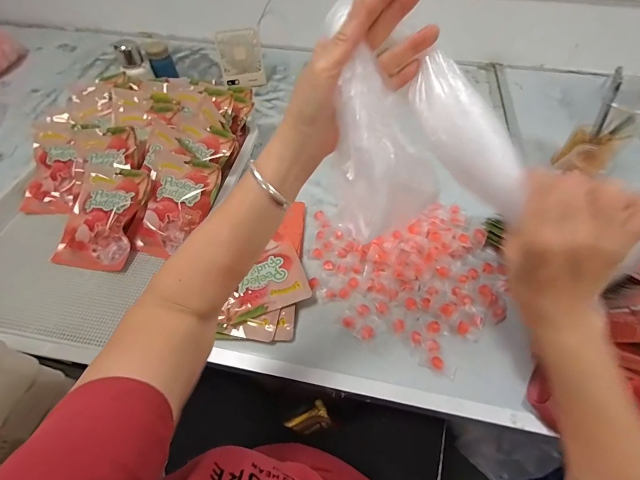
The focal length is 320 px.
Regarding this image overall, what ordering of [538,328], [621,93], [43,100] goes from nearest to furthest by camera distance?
1. [538,328]
2. [621,93]
3. [43,100]

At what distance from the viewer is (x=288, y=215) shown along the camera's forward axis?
2.280 ft

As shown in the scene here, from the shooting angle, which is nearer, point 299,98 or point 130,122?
point 299,98

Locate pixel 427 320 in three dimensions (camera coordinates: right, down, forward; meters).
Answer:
(0.193, 0.145, 0.572)

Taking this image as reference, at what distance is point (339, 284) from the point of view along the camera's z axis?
0.606 meters

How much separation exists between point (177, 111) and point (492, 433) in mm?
991

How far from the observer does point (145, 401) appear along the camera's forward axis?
0.222 meters

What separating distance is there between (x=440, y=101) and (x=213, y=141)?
0.526 metres

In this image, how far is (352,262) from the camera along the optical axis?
630mm

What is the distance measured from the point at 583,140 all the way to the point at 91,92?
114.0 centimetres

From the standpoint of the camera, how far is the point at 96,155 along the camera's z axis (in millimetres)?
679

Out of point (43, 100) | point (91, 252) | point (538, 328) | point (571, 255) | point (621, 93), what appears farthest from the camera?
point (43, 100)

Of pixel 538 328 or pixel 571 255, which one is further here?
pixel 538 328

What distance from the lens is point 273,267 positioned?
0.598 meters

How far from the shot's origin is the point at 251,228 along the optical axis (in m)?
0.300

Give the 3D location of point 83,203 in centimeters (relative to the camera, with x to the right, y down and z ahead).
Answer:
(-47.7, -7.3, 64.1)

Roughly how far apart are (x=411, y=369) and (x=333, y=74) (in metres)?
0.473

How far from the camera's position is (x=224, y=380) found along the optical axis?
0.744 meters

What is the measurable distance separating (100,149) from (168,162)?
0.154 meters

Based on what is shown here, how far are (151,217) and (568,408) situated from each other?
66.7cm

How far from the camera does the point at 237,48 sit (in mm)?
990

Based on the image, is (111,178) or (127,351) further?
(111,178)

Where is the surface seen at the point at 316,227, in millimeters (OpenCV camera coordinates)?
(-7, -27, 696)
